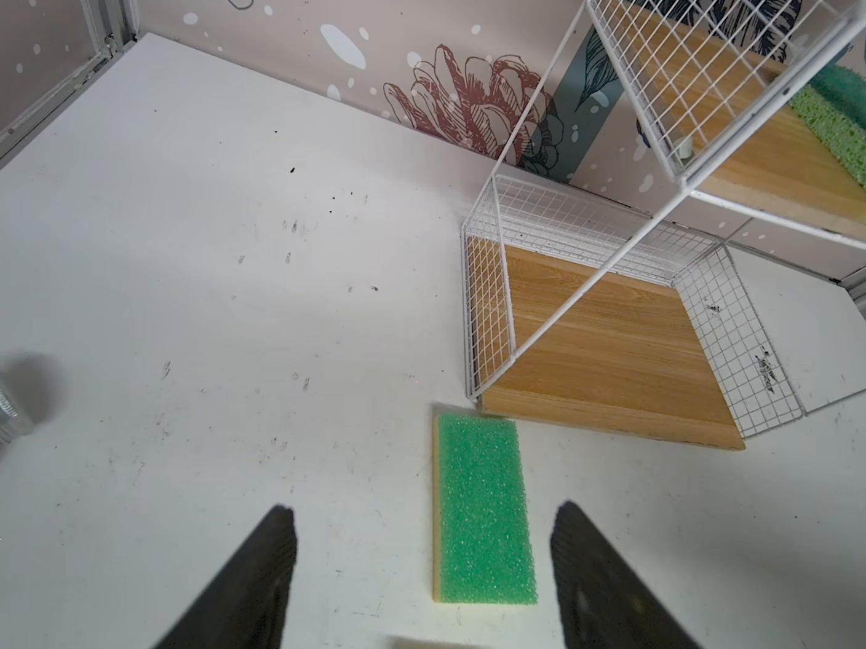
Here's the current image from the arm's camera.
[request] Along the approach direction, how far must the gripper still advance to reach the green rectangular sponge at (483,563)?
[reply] About 10.9 cm, forward only.
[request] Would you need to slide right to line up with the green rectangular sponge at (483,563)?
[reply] Yes.
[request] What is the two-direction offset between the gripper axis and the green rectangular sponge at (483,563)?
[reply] Move the gripper 4.4 cm to the right and 19.4 cm down.
